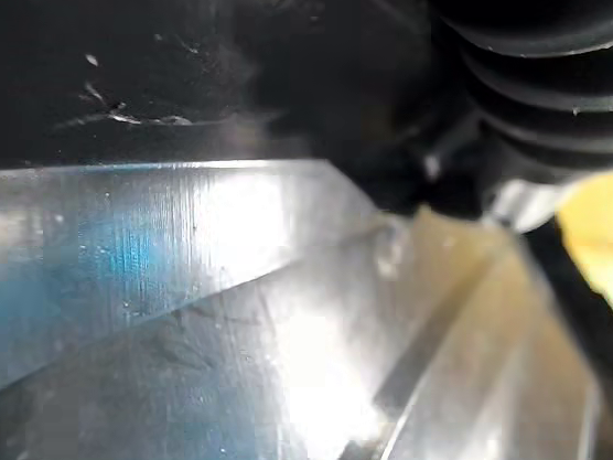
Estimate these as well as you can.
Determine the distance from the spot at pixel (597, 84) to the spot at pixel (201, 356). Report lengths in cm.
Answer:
9.3
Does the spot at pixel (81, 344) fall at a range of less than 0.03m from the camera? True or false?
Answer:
False
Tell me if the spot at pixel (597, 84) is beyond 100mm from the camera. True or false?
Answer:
False
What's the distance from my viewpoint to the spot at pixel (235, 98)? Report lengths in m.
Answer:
0.072
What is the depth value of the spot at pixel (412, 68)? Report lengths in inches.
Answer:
3.3
